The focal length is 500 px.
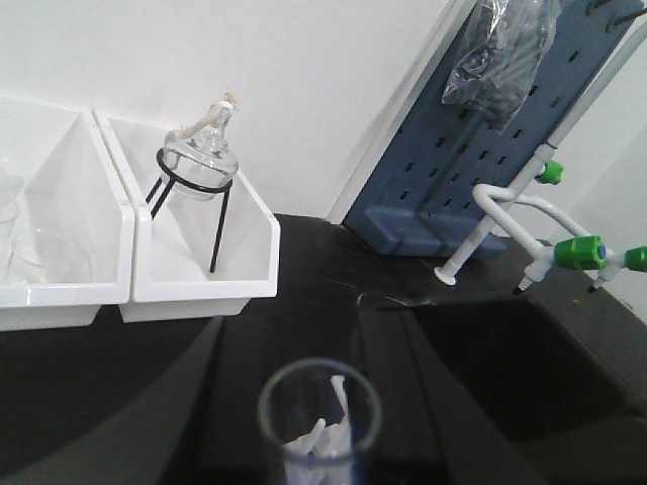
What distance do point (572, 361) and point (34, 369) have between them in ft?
2.992

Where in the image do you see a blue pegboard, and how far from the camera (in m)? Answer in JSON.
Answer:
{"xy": [475, 172], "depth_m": 0.972}

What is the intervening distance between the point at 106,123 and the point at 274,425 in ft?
1.723

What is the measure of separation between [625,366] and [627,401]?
0.124m

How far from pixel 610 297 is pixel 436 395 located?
143.5 centimetres

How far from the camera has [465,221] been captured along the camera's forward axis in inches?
41.49

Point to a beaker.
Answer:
(40, 253)

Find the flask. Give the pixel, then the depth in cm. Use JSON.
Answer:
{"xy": [200, 154], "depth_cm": 49.1}

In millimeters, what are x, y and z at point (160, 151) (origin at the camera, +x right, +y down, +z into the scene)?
(-152, -71, 501)

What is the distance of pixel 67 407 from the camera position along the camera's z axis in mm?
388

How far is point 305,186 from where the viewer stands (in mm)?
803

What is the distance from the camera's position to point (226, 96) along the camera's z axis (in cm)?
49.4

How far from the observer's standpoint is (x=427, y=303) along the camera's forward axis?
2.645ft

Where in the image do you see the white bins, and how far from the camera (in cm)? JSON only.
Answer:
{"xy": [202, 283], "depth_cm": 47.5}

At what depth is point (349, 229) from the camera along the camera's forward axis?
2.881 feet

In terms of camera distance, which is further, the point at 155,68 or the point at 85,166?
the point at 155,68

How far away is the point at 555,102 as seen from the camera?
0.950m

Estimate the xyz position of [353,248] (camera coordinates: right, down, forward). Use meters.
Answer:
(0.069, 0.044, 0.834)

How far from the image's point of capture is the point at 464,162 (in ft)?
3.050

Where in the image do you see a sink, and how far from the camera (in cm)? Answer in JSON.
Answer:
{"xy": [526, 374], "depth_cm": 97.7}

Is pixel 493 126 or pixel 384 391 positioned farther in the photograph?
pixel 493 126

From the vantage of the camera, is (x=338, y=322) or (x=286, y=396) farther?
(x=338, y=322)
